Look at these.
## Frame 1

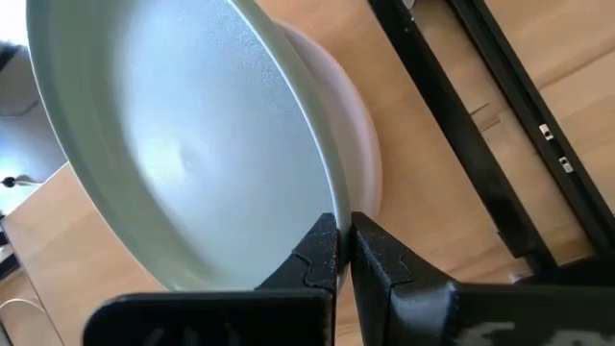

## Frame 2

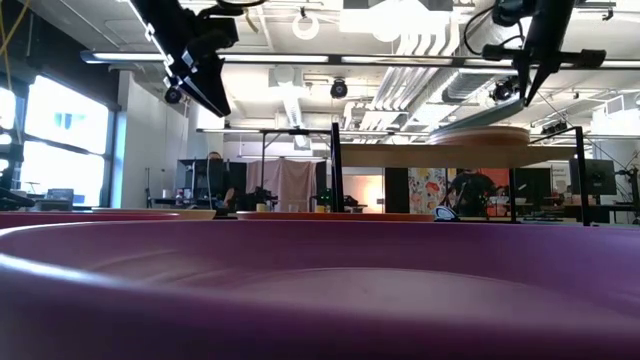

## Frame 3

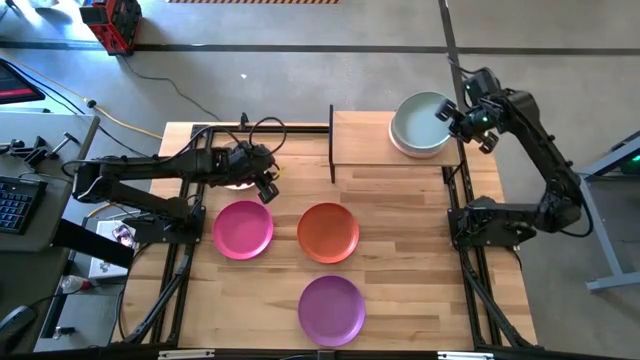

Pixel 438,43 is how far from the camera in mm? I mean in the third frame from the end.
304
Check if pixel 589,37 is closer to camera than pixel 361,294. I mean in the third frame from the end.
nope
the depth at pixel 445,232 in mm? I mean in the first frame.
185
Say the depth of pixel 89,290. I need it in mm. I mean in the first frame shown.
287
